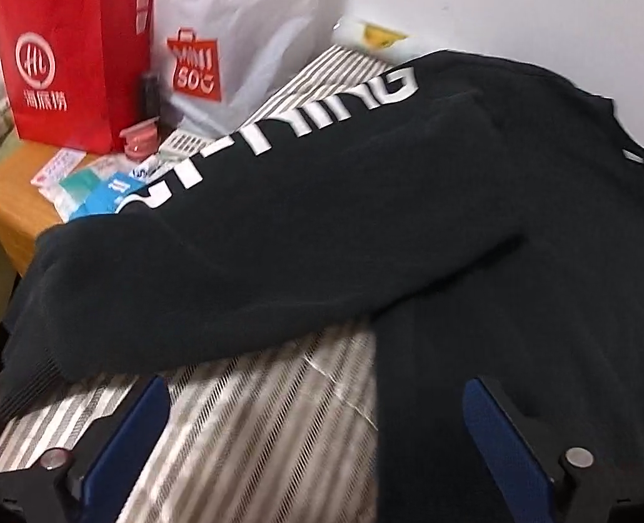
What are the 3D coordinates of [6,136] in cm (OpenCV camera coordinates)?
(-62.3, -25.2, 54.7)

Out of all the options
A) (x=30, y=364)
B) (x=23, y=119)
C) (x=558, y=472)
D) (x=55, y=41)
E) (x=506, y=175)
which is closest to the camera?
(x=558, y=472)

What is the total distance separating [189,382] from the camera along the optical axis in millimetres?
165

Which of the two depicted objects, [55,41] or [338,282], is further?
[55,41]

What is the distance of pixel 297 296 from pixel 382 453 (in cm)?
8.3

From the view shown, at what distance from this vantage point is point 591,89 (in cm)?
40.8

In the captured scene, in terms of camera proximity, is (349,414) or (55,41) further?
(55,41)

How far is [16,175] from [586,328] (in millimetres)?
697

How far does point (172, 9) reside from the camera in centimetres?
38.2

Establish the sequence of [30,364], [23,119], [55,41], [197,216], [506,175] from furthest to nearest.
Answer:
[23,119], [55,41], [506,175], [197,216], [30,364]

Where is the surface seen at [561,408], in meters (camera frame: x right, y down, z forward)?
(0.140, 0.086, 0.183)

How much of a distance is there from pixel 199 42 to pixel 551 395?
1.637ft

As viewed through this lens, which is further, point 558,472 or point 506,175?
point 506,175

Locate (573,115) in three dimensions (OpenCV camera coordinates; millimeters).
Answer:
(331, -194, 406)

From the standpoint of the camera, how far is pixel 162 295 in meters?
0.168

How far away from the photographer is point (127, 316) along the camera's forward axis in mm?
155

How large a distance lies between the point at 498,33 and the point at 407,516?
0.538 metres

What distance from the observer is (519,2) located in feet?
1.225

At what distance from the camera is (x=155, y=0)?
1.252 feet

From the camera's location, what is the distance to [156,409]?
0.099m

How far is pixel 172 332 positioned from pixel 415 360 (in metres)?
0.114

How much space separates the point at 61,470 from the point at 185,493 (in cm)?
8.9

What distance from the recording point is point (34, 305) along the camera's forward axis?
0.154m
